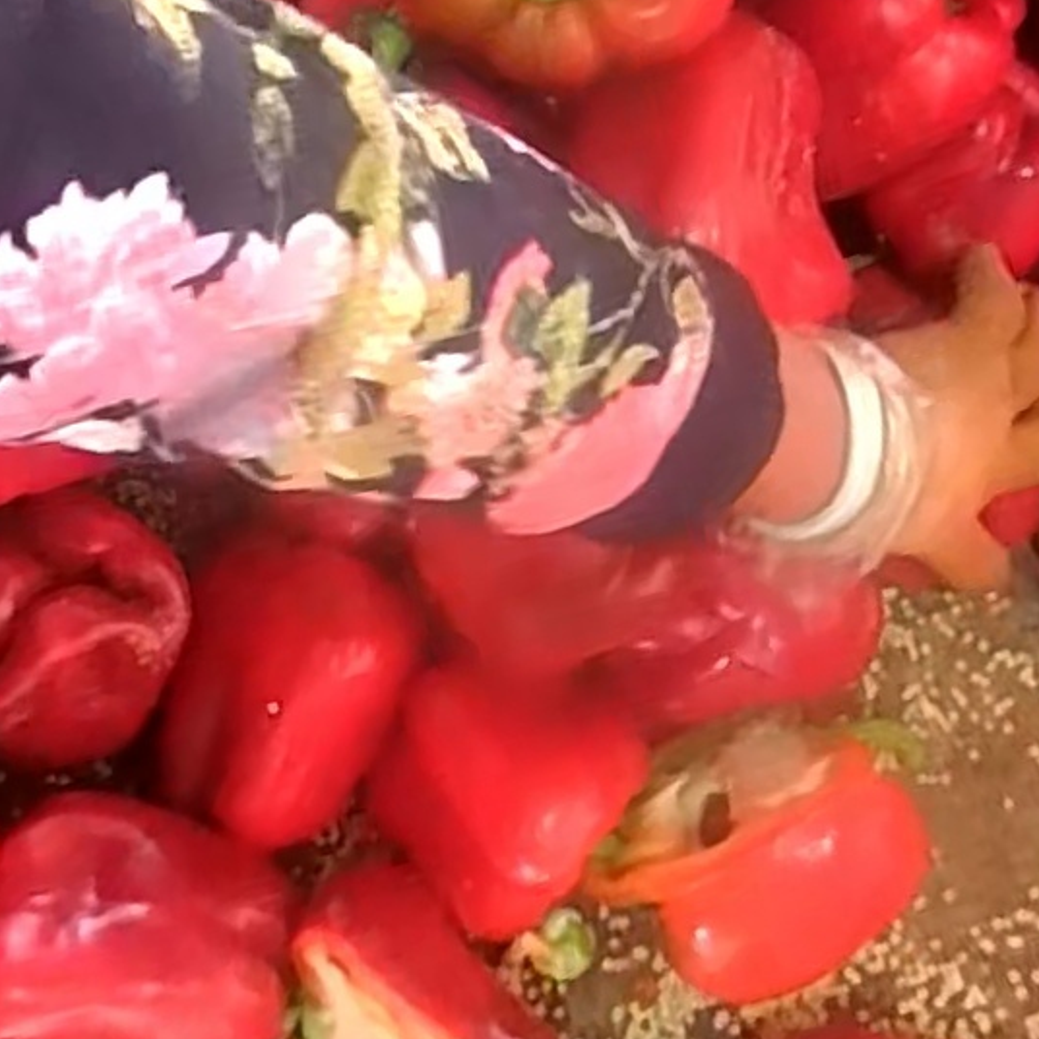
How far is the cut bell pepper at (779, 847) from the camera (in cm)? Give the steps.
Edges: (874, 750), (674, 971)
Actual span ≈ 10.8 cm
Span in the image = √((874 − 674)² + (971 − 750)²) = 298 px
Focal length ≈ 1250 px
Distance from the camera = focal length × actual span ÷ span in the image = 1250 × 10.8 ÷ 298 = 45.3 cm
